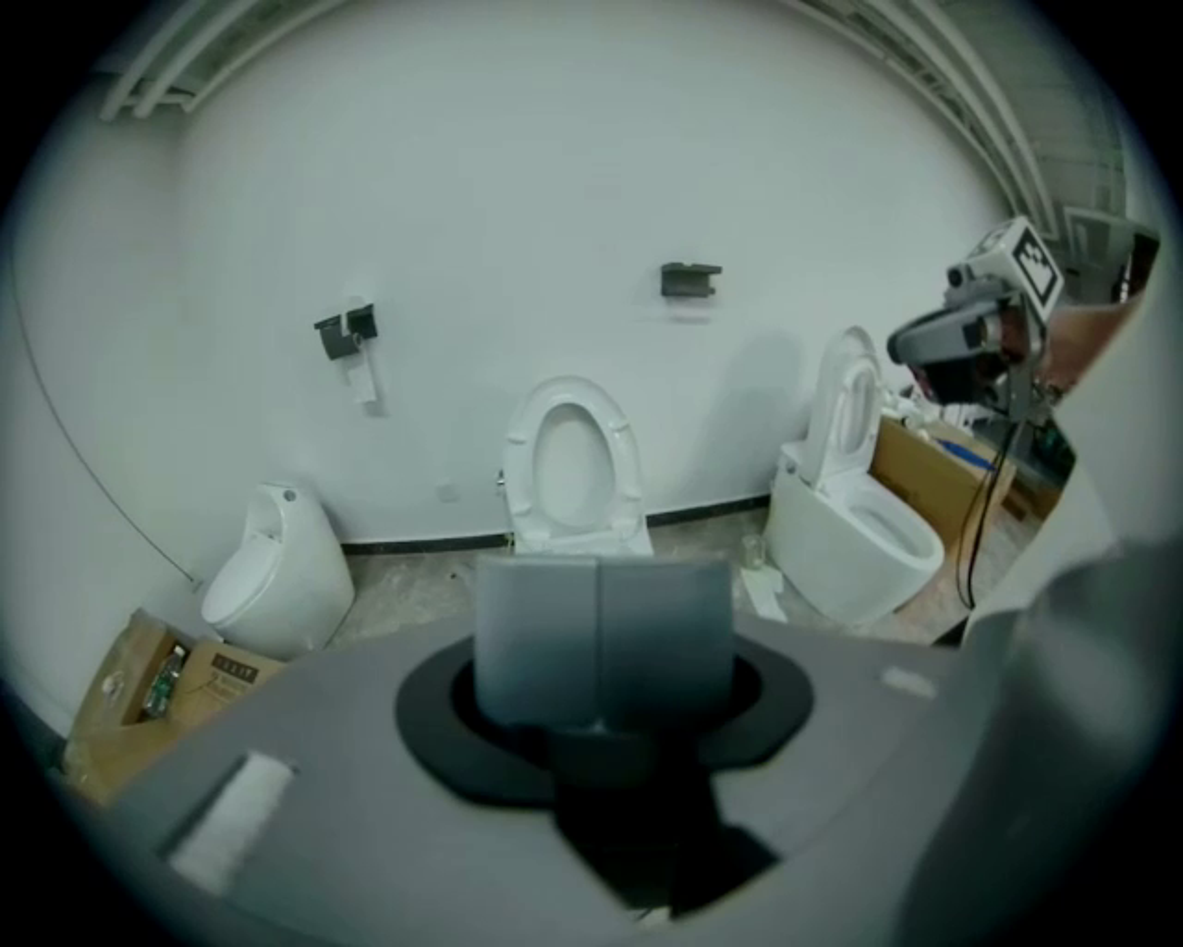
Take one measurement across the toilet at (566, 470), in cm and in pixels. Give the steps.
Actual size ≈ 33.0 cm
Edges: (505, 479), (639, 461)
Size in pixels = √((639 - 505)² + (479 - 461)²) = 135 px
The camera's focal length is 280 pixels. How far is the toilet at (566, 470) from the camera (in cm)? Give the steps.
Depth = focal length × actual size / size in pixels = 280 × 33.0 / 135 = 68.4 cm
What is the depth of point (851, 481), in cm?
81.5
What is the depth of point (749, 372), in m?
0.965
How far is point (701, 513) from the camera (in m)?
1.286
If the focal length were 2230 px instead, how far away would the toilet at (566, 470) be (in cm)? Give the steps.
Depth = focal length × actual size / size in pixels = 2230 × 33.0 / 135 = 545.1 cm
